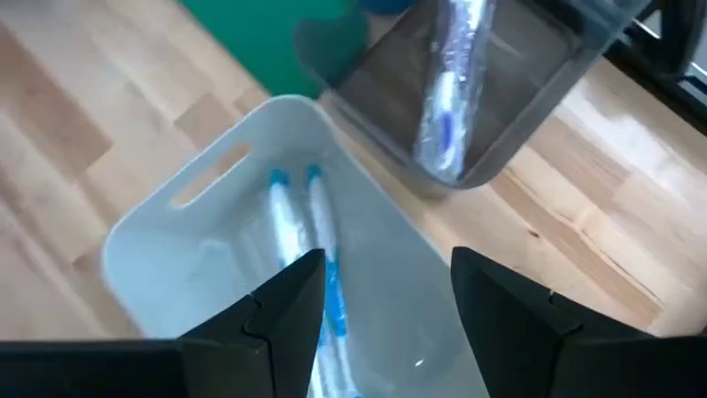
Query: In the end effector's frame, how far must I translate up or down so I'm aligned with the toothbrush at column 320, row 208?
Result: Move 1.4 in down.
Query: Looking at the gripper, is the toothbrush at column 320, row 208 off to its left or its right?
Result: Pretty sure it's left.
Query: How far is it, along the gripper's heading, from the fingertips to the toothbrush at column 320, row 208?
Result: Approximately 5.1 in.
